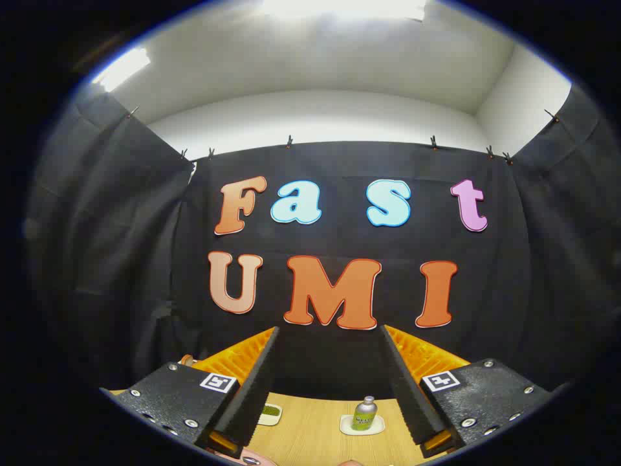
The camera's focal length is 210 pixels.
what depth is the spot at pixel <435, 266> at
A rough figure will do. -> I'd estimate 69 centimetres.
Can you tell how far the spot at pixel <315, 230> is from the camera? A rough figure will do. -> Close to 84 centimetres.
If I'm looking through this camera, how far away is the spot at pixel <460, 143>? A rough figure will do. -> Close to 126 centimetres.
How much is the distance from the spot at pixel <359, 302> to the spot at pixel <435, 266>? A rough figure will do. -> They're about 33 centimetres apart.
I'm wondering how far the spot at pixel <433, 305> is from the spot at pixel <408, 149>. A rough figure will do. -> Straight line: 82 centimetres.
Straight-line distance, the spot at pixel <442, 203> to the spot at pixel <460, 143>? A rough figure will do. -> About 109 centimetres apart.
